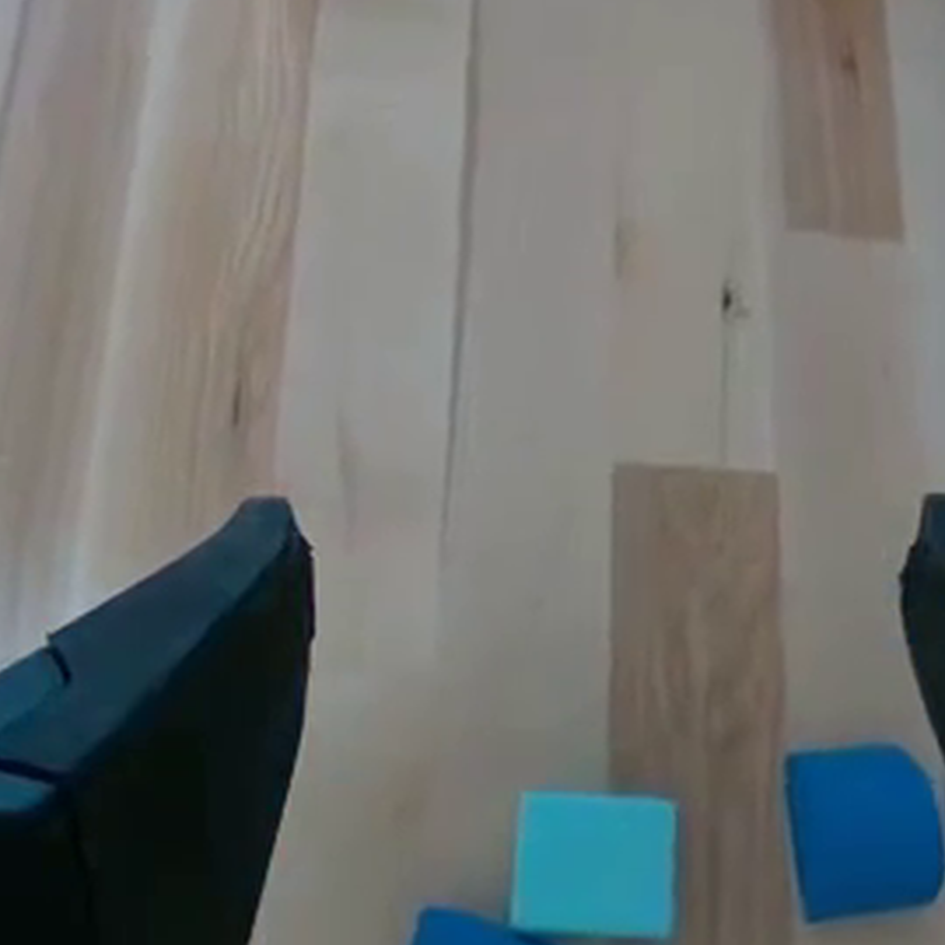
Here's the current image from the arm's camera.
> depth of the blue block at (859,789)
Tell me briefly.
10.7in, roughly.
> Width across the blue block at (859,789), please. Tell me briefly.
I'd say 1.4in.
